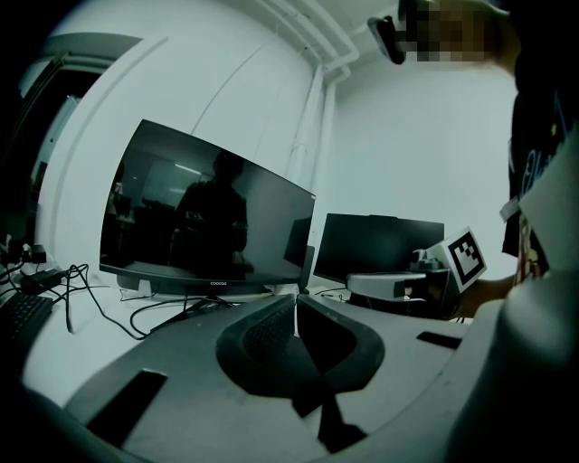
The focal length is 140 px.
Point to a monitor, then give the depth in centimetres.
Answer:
x=204, y=218, 31 centimeters
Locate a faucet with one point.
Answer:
I don't see the faucet anywhere in the frame.
